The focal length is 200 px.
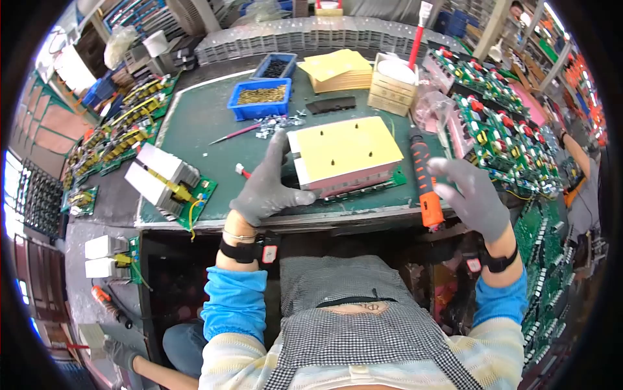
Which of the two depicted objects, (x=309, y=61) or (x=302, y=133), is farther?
(x=309, y=61)

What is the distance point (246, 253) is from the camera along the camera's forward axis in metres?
0.310

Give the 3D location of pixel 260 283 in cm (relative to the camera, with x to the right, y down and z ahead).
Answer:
(-8.5, 15.5, 30.9)

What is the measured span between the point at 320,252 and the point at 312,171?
1.162 feet

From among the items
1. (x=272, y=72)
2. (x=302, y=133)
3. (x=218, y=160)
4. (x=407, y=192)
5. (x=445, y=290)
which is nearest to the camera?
(x=302, y=133)

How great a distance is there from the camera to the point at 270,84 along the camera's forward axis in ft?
1.512

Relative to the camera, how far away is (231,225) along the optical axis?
0.306 m

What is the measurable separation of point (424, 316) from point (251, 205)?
32.1cm

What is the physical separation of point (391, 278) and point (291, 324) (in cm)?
31.8

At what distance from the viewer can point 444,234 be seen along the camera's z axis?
1.944 ft

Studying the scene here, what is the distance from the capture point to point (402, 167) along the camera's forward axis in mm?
396

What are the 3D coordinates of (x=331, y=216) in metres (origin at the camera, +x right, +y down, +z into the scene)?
(0.039, 0.045, 0.364)

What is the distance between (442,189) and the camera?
23.9 cm

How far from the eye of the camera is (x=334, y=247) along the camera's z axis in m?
0.592

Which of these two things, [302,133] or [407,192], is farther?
[407,192]

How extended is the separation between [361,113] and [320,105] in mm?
104

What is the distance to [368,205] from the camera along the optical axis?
14.51 inches

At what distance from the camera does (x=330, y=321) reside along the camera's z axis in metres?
0.240

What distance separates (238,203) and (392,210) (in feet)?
0.919

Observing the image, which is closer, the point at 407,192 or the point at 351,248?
the point at 407,192

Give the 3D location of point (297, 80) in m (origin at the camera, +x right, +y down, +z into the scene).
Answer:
(-0.035, -0.328, 0.522)

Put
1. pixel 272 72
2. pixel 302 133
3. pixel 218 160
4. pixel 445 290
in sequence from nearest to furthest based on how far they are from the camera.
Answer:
pixel 302 133 < pixel 218 160 < pixel 272 72 < pixel 445 290

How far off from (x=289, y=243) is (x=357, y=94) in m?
0.478
